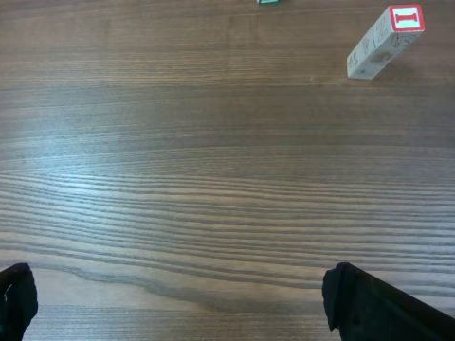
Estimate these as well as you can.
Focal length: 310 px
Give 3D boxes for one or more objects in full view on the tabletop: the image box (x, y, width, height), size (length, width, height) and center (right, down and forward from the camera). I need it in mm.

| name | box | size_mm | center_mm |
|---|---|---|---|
| white and red box | [347, 5, 78, 75] | [38, 33, 92] | [165, -133, 362] |

